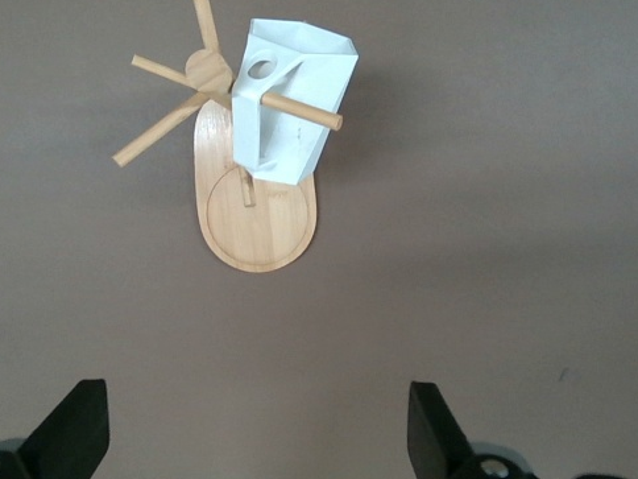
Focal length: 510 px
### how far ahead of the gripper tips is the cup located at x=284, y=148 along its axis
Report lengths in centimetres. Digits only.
21.4

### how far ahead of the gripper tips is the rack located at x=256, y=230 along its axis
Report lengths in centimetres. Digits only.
43.5

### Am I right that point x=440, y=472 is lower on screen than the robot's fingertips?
Yes.

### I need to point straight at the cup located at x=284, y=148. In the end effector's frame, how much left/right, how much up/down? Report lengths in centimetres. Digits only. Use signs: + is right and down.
(0.6, -9.5)

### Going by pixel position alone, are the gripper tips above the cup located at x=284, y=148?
No.

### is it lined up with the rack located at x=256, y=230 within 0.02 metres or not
No.

